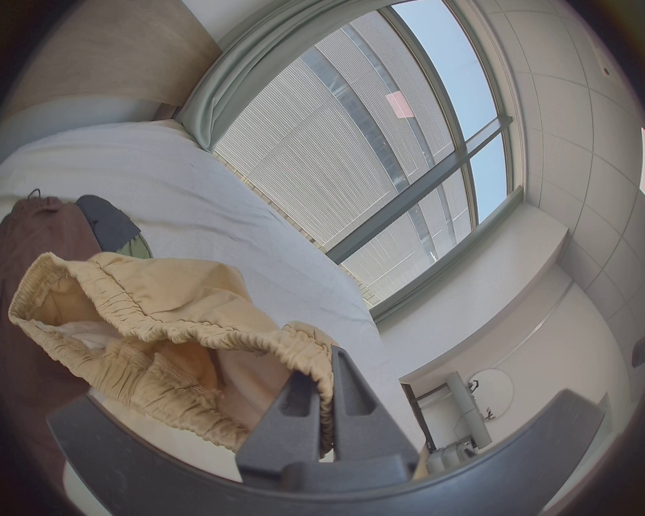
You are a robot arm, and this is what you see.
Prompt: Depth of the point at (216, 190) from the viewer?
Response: 0.66 m

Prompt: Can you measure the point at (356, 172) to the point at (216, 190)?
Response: 1.00 m

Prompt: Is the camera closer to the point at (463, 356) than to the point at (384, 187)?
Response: no

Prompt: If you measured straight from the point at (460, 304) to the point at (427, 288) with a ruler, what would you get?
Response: 0.43 m

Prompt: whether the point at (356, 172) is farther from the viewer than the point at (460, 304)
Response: no

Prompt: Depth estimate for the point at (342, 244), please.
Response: 1.59 m

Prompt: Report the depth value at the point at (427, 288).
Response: 1.89 m

